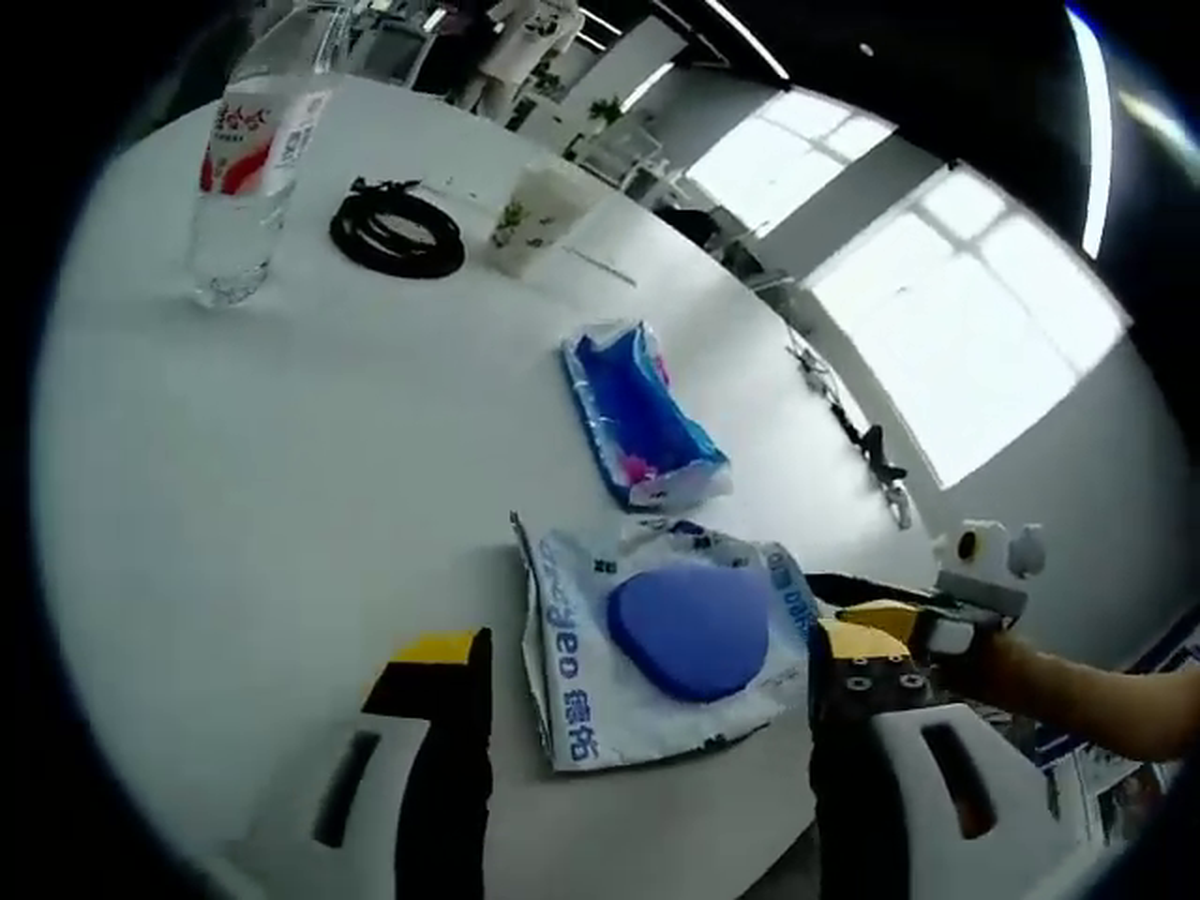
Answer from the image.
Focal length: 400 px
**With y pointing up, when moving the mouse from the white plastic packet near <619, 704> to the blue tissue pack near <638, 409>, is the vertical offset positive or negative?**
Positive

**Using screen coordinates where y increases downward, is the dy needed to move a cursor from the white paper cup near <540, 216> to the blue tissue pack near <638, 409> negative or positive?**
Positive

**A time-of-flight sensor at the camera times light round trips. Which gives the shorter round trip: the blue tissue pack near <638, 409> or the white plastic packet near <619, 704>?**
The white plastic packet

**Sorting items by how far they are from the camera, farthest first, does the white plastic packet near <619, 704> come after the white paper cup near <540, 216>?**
Yes

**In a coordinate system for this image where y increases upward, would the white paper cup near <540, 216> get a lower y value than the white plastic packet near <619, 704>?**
No

